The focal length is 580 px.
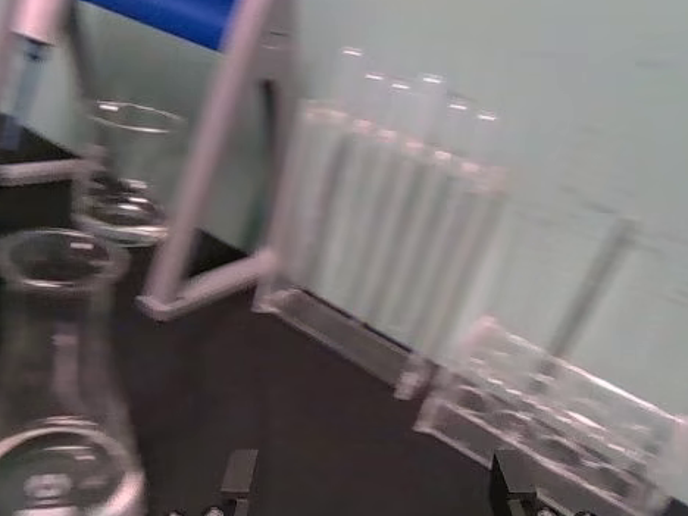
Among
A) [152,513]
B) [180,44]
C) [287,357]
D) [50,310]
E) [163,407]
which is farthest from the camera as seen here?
[180,44]

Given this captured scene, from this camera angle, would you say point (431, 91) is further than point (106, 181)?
No

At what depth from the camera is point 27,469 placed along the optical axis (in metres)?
0.237

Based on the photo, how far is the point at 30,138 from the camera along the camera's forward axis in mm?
745

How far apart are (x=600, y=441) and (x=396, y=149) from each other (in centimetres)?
26.8

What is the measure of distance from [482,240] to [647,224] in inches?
4.74

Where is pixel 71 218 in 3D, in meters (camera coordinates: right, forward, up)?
(-0.272, 0.580, 0.039)

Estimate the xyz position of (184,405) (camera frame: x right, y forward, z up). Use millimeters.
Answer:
(-106, 380, -98)

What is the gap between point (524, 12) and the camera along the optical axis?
413 millimetres

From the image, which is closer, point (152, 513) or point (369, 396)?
point (152, 513)

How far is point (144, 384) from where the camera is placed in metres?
0.388

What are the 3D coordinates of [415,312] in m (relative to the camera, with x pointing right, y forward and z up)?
(0.064, 0.516, -0.049)

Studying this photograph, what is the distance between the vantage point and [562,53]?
1.328 feet

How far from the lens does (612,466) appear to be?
41.2cm

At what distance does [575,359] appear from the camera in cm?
44.6

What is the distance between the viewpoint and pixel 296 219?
49.3 cm

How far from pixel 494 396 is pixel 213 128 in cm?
30.3

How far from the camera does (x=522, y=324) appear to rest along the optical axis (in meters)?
0.464

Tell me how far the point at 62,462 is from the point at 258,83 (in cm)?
30.1

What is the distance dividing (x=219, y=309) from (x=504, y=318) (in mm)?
240

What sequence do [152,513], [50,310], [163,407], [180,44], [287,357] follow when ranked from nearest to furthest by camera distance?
[50,310] → [152,513] → [163,407] → [287,357] → [180,44]

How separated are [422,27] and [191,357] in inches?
12.19

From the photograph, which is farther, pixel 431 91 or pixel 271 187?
pixel 271 187
